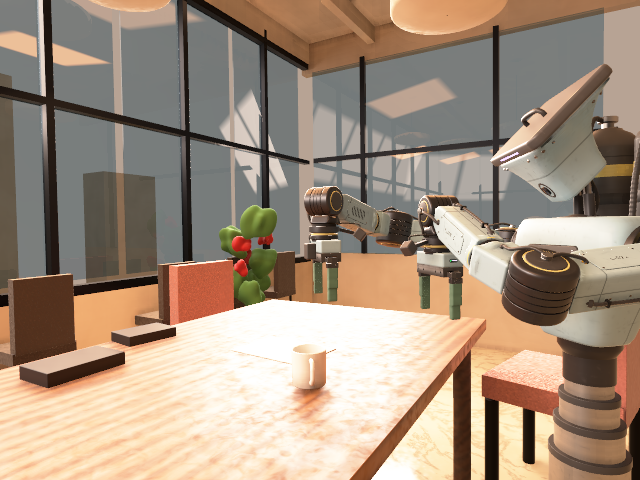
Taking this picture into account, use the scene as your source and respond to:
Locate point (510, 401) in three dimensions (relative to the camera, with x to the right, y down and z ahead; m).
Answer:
(0.741, 0.628, 1.661)

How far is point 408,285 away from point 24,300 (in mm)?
3222

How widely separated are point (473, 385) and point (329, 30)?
11.973 ft

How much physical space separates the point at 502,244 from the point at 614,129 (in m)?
0.60

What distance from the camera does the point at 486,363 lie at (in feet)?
11.50

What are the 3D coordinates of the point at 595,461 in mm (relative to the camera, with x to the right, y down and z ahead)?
(589, 473, 912)

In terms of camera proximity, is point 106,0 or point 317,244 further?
point 106,0

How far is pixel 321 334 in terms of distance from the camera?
5.215 feet

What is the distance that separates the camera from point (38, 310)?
2.08 metres

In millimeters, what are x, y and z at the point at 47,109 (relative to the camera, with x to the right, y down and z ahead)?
(-1516, -726, 2375)

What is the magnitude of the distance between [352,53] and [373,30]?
0.31 m

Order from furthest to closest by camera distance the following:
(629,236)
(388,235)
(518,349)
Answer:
(518,349) > (388,235) > (629,236)

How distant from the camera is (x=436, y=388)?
3.688ft

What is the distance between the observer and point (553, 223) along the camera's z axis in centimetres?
94.0

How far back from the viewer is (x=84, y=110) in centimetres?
255.7

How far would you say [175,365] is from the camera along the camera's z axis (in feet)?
4.11

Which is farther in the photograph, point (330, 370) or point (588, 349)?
point (330, 370)

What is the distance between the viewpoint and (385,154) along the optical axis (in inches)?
170.87

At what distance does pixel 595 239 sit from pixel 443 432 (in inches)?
72.97

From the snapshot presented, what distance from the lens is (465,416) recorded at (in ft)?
5.72

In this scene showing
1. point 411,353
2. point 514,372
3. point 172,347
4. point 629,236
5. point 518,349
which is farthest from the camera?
point 518,349

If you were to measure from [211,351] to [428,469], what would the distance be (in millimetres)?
1270

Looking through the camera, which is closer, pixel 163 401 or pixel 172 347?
pixel 163 401
